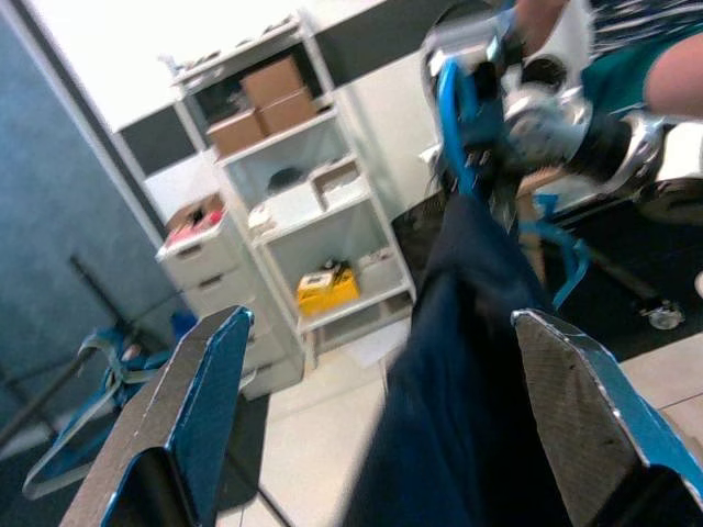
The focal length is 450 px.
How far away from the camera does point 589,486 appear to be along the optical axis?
0.247ft

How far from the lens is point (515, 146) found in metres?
0.34

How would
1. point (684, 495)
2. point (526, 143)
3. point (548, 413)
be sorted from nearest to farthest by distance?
point (684, 495)
point (548, 413)
point (526, 143)

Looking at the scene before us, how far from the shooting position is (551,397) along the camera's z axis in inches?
3.53

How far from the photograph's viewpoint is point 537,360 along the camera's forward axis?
98 mm

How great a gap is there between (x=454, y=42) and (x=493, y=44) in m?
0.03

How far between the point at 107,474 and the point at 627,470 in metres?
0.07

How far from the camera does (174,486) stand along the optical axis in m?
0.07

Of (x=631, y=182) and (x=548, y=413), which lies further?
(x=631, y=182)

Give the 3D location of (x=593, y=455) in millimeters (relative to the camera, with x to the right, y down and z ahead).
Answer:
(40, 32, 74)

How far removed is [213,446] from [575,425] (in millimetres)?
64

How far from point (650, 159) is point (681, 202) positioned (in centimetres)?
4.5

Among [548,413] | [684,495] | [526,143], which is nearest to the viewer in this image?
[684,495]

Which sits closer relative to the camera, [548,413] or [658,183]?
[548,413]

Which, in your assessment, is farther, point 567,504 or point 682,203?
point 682,203

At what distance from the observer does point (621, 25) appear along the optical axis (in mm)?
1109

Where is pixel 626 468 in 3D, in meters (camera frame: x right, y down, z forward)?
(0.040, 0.030, 0.066)

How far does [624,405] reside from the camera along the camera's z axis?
72 mm

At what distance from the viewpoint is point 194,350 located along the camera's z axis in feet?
0.28

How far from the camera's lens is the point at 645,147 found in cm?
37.4

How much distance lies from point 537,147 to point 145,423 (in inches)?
14.13

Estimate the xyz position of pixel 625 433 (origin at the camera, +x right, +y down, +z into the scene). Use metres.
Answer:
(0.041, 0.025, 0.067)
